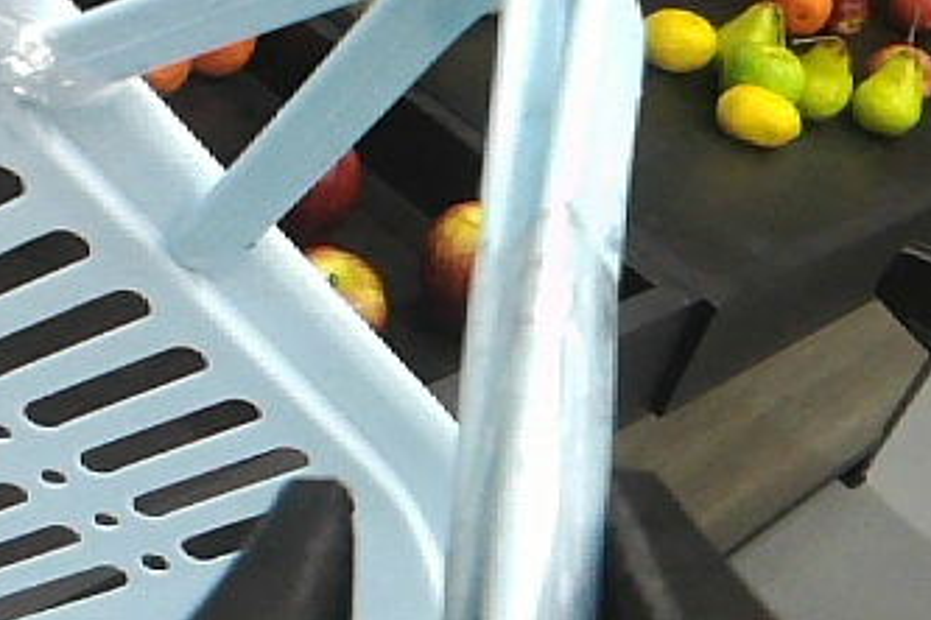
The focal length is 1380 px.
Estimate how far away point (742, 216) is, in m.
1.17
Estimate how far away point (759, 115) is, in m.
1.27
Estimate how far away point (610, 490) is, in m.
0.11
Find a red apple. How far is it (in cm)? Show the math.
Position in the image: (454, 238)
Endpoints: (436, 318), (459, 203)
Size in pixels = √((459 − 436)² + (318 − 203)²) = 117 px
Physical size ≈ 7.5 cm
Distance from the camera = focal length × physical size ÷ size in pixels = 1380 × 7.5 ÷ 117 = 88.5 cm
